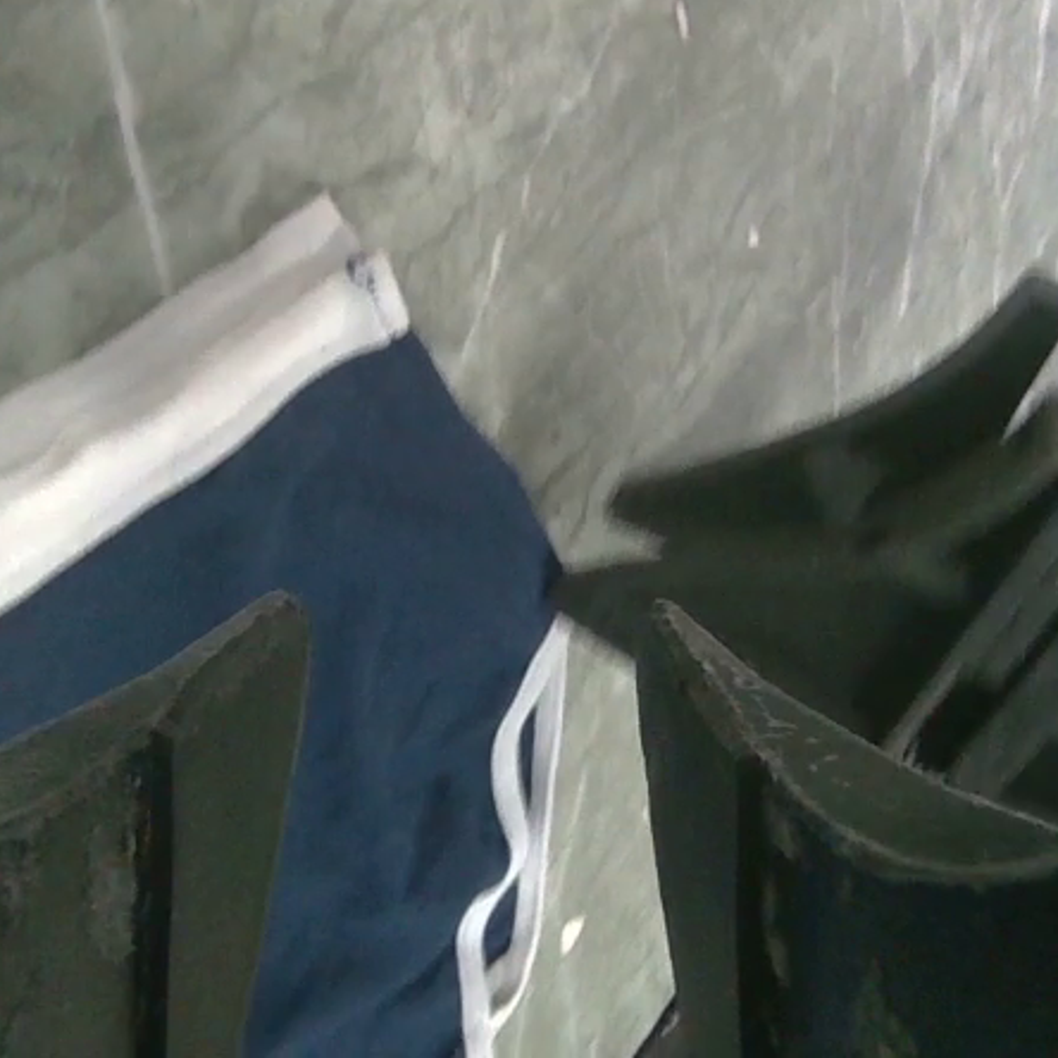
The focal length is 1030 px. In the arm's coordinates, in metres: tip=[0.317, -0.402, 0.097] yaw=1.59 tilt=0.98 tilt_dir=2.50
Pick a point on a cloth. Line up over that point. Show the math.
Cloth: at (241, 461)
Where the gripper would land: (231, 532)
Offset right in the image ~ 0.003 m
Offset up in the image ~ 0.014 m
Image right, in the arm's axes = (cos(yaw), sin(yaw)) = (cos(1.59), sin(1.59)) = (-0.019, 1.000)
Image up, in the arm's axes = (-sin(yaw), cos(yaw)) = (-1.000, -0.019)
Move = offset right * image right + offset up * image up = 0.003 * (-0.019, 1.000) + 0.014 * (-1.000, -0.019) = (-0.014, 0.003) m
Target = tip + move = (0.317, -0.402) + (-0.014, 0.003) = (0.303, -0.399) m
Length of the move = sqrt((-0.014)**2 + 0.003**2) = 0.014 m
Lined up before the move (within 0.02 m)? 0.014 < 0.02, so yes
